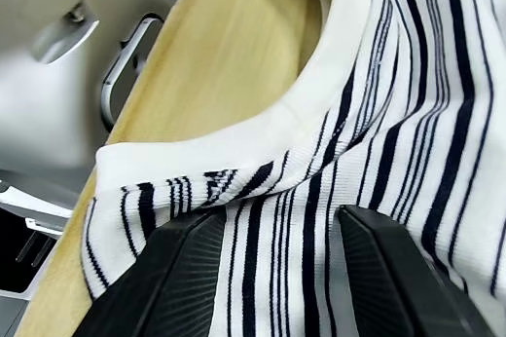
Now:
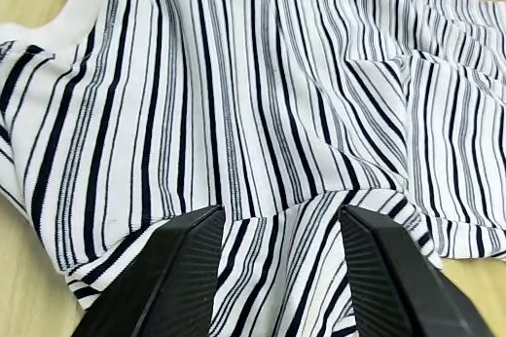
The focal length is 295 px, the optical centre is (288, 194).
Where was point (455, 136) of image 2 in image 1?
out of view
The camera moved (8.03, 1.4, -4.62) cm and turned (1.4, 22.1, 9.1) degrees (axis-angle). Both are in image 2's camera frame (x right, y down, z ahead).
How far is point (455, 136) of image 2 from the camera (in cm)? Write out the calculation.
Same point in image 1: out of view, so can't triangulate
Depth: about 23.3 cm
